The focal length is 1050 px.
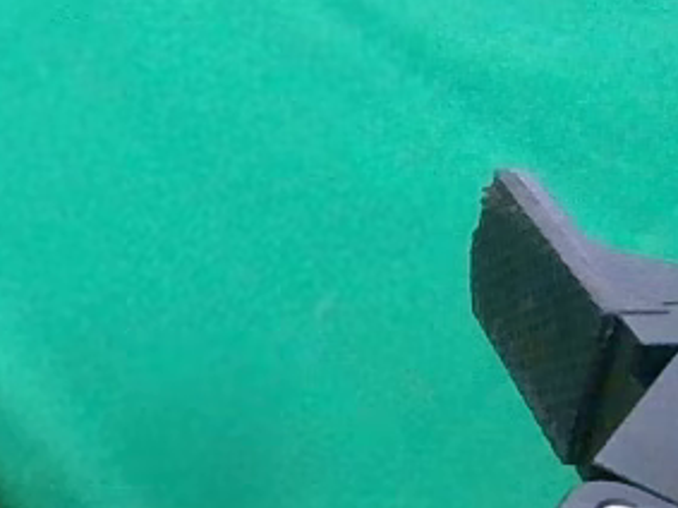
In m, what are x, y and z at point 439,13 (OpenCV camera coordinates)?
(0.049, -0.124, 0.555)

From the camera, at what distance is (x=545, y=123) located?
541 millimetres

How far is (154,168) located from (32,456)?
146 mm

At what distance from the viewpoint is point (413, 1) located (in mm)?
555

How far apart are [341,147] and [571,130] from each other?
0.111 meters

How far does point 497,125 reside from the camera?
537 mm

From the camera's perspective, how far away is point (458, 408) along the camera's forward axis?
0.484 m

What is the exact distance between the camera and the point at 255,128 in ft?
1.682

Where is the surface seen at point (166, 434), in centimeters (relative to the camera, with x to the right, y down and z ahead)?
(-7.4, 7.8, 45.3)

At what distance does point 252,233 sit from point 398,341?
0.080 meters

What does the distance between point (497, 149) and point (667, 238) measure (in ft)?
0.275

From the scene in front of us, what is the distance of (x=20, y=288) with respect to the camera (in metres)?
0.461

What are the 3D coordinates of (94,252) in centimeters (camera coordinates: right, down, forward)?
(-11.2, 0.0, 47.4)

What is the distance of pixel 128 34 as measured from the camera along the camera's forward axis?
0.517 meters

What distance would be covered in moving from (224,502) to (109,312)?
95 millimetres

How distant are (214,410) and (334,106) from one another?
0.163 meters

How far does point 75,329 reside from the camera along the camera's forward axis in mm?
460

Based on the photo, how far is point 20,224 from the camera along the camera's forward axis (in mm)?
472
